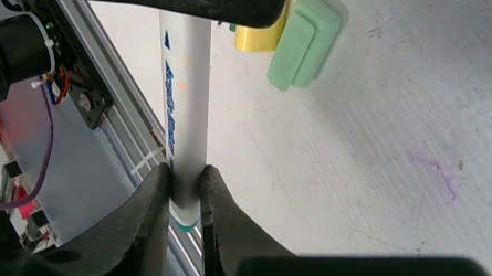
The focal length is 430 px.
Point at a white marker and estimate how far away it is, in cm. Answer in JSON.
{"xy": [185, 33], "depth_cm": 11.1}
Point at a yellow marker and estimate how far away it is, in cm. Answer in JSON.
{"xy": [251, 39], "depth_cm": 21.6}
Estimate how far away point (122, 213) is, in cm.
10.0
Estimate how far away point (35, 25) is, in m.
0.415
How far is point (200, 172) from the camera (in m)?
0.141
